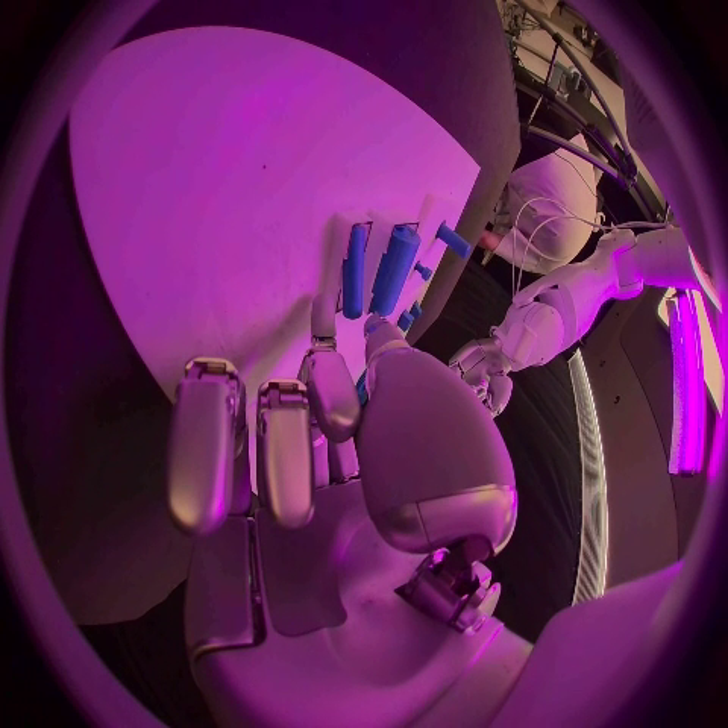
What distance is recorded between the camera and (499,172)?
0.323 m

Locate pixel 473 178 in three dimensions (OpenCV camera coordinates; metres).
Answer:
(0.172, -0.221, 0.229)

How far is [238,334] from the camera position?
9.8 cm

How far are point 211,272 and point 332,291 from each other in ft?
0.261

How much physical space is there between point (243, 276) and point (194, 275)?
0.077 ft

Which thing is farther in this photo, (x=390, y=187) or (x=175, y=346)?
(x=390, y=187)

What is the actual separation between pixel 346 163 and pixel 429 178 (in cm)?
10.6

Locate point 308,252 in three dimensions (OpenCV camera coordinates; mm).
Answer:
(-28, -49, 106)

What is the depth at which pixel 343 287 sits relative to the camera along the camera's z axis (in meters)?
0.125

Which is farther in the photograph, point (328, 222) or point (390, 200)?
point (390, 200)

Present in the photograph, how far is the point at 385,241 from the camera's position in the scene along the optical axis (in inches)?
5.09

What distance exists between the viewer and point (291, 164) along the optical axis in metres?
0.068

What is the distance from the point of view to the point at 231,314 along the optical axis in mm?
88

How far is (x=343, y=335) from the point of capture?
205 mm

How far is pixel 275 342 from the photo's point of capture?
0.416 ft

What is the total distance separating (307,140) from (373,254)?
7.6 centimetres

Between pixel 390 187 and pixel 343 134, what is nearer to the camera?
pixel 343 134

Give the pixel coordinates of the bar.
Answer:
(358,272)
